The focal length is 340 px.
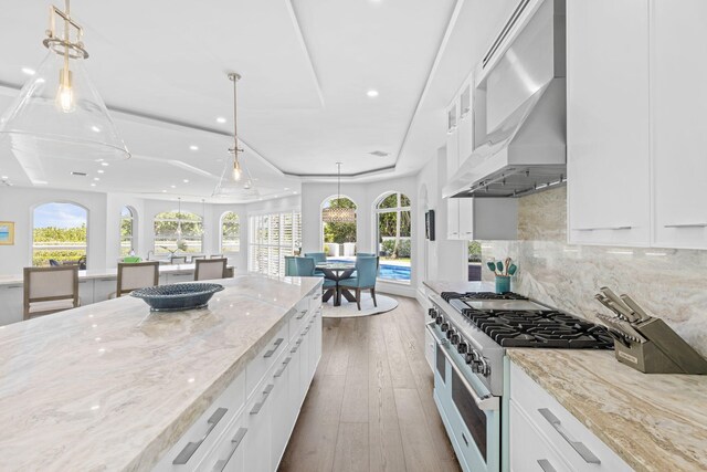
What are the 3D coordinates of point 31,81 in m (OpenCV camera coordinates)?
(-1.44, -0.69, 1.53)

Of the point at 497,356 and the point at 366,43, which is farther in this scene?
the point at 366,43

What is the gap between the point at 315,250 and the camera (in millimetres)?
8258

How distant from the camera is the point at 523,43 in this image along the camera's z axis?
1.95 meters

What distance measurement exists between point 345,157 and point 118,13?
4.22 metres

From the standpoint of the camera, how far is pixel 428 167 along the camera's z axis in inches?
243

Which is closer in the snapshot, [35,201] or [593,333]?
[593,333]

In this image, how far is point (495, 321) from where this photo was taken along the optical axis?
5.52ft

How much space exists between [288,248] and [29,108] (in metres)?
9.33

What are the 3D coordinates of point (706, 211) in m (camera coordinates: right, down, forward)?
(0.81, -0.06, 0.78)

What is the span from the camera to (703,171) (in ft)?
2.62

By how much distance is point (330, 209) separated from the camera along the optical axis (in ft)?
21.1

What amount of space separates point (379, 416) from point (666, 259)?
78.8 inches

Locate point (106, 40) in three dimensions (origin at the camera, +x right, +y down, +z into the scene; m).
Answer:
(-1.68, -1.33, 2.33)

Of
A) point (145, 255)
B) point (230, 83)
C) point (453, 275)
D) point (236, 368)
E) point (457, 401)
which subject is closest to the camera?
point (236, 368)

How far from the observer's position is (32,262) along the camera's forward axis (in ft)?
28.4

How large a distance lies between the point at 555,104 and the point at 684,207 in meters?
0.87

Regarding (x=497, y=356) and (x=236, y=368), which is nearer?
(x=236, y=368)

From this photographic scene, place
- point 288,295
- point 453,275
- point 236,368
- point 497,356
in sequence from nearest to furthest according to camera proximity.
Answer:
1. point 236,368
2. point 497,356
3. point 288,295
4. point 453,275

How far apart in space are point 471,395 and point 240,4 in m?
2.40

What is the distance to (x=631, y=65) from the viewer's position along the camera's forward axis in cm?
103

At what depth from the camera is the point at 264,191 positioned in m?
9.60

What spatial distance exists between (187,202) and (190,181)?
4465mm
